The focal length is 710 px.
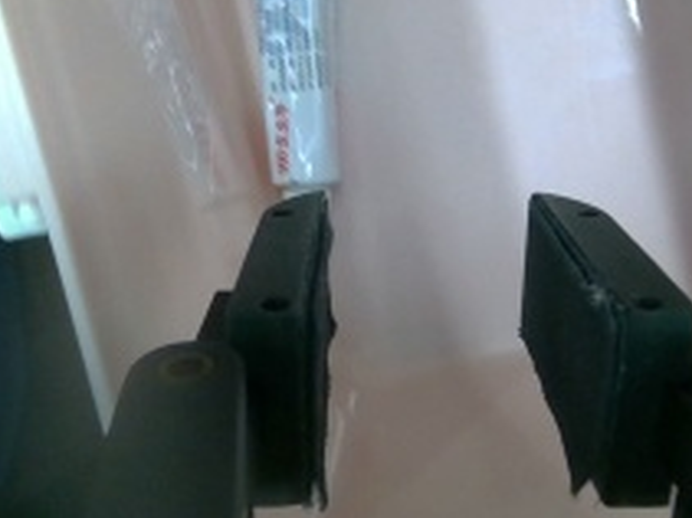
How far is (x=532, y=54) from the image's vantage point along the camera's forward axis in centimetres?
21.5

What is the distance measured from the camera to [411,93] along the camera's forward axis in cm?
22.4

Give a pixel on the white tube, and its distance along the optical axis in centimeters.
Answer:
(290,14), 21.2 centimeters

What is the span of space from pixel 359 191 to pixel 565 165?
66 mm

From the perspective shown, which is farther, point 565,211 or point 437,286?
point 437,286

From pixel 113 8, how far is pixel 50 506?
0.666 ft

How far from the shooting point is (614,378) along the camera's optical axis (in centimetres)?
7.6

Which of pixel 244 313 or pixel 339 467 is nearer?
pixel 244 313

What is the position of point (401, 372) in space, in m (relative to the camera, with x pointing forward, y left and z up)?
(0.246, -0.019, -0.038)

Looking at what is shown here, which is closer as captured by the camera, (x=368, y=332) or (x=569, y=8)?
(x=569, y=8)

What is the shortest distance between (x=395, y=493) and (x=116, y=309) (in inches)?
5.92

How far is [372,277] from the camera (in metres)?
0.240

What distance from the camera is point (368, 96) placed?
22.6 cm

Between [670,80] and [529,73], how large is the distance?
4.2 cm

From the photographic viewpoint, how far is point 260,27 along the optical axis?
8.52 inches

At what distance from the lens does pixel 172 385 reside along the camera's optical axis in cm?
7.1

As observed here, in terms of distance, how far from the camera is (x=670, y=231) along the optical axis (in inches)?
8.64

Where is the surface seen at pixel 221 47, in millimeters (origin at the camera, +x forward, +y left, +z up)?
(230, 40, 69)
